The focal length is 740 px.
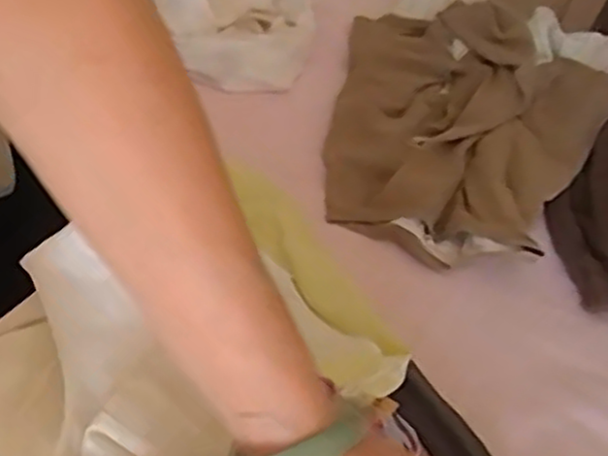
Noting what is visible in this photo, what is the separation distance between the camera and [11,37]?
254mm

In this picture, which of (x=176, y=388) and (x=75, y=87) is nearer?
(x=75, y=87)

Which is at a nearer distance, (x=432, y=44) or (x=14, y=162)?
(x=14, y=162)

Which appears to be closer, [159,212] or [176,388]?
[159,212]

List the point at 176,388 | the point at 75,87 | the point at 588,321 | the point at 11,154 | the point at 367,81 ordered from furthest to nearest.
the point at 367,81 → the point at 588,321 → the point at 11,154 → the point at 176,388 → the point at 75,87

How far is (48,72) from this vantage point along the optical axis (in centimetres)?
26.0

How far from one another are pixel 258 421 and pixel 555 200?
51.0 centimetres

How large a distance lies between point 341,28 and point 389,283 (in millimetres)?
326

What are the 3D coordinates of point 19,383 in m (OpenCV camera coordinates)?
(-0.180, 0.099, 0.446)

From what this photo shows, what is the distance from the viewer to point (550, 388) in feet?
1.99

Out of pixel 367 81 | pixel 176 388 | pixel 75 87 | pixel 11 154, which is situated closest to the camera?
pixel 75 87

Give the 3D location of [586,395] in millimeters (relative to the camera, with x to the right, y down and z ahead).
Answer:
(214, 130, 610)

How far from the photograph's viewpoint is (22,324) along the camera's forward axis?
0.46 m

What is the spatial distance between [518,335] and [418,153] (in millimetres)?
189

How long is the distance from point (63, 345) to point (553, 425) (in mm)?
367

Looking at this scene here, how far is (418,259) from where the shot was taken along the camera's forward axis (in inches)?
26.10

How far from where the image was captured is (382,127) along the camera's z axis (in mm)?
737

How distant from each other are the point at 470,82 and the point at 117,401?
0.54 metres

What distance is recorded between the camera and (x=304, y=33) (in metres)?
0.80

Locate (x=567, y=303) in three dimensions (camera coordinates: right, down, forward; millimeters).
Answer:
(219, 64, 667)

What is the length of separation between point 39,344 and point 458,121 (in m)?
0.46

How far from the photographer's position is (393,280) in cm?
65.0

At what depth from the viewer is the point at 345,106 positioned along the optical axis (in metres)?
0.76
